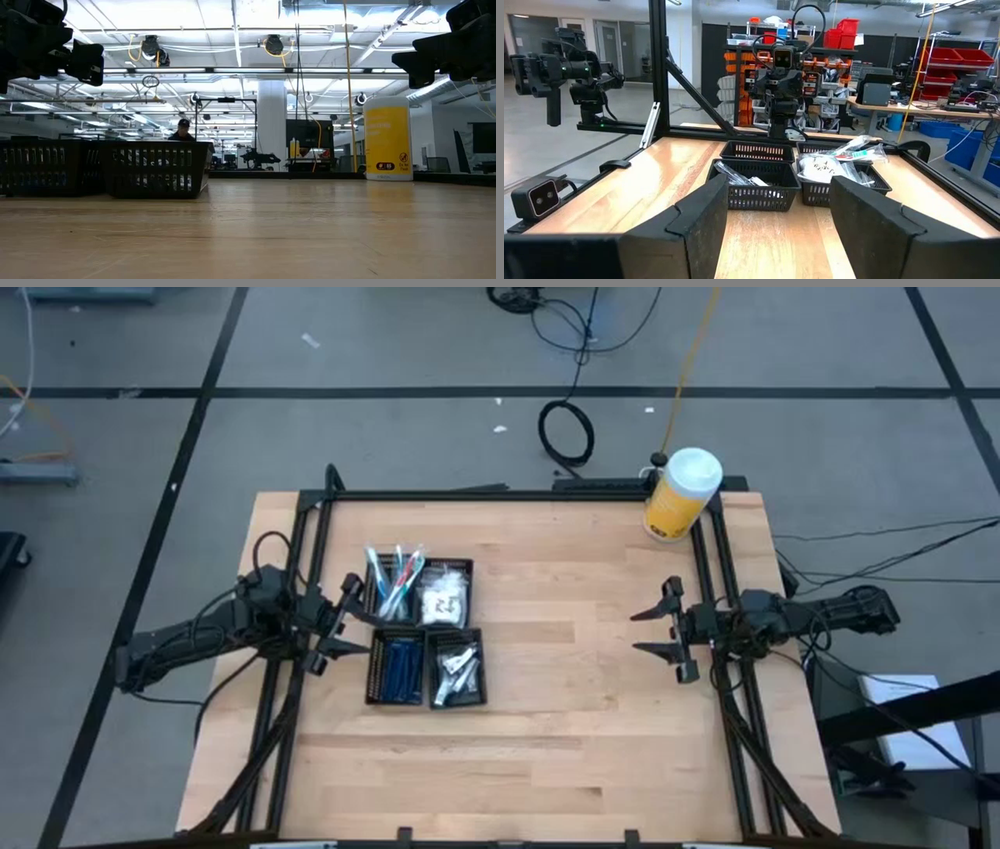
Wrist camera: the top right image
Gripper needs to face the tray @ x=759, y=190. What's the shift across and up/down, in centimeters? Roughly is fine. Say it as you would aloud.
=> Left zero centimetres, down sixteen centimetres.
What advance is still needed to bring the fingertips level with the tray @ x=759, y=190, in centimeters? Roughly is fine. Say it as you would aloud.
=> Twenty-five centimetres.
